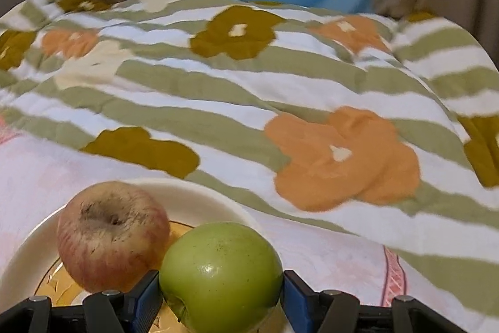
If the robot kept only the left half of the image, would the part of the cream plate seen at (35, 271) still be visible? yes
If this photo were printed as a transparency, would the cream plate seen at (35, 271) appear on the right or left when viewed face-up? left
